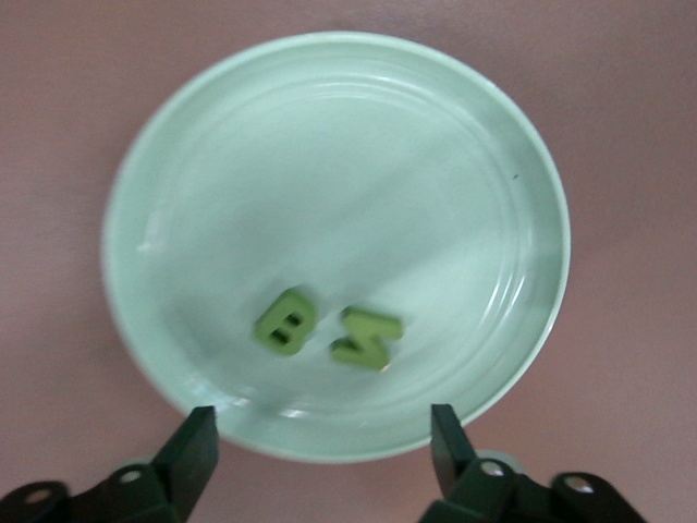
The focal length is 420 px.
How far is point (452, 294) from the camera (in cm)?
21.1
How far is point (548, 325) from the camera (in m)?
0.19
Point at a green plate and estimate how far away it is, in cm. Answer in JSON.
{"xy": [352, 169], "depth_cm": 18.5}
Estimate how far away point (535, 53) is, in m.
0.17
